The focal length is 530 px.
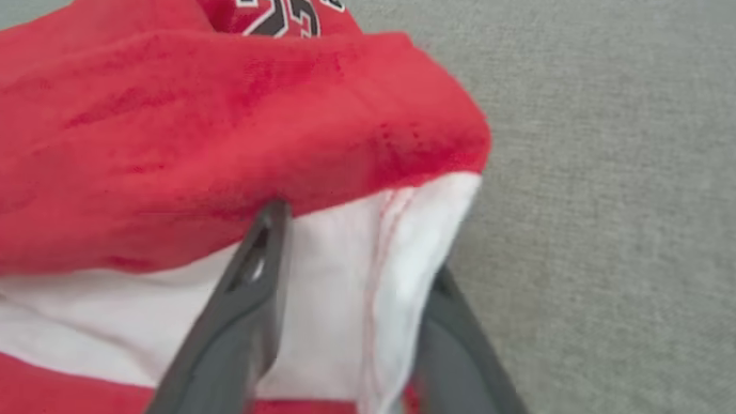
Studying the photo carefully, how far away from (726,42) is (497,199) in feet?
0.376

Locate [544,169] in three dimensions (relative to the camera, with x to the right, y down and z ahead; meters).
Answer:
(0.050, -0.011, 0.152)

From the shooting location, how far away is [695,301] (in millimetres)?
120

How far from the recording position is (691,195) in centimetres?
13.9

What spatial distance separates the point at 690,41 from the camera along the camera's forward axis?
0.619 ft

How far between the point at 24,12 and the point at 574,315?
33.4 cm

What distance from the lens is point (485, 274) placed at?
13.1cm

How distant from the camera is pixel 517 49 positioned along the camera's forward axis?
0.640 ft

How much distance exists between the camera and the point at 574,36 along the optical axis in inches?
7.79

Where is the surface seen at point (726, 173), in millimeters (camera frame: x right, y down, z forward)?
(96, -9, 143)

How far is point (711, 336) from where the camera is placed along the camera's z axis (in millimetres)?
114

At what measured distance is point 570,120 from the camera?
16.4cm

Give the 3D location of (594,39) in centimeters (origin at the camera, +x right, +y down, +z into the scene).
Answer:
(8.4, -6.2, 19.5)

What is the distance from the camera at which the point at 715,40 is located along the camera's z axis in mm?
188

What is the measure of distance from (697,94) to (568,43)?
0.048 m

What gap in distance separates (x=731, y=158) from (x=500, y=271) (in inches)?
2.93
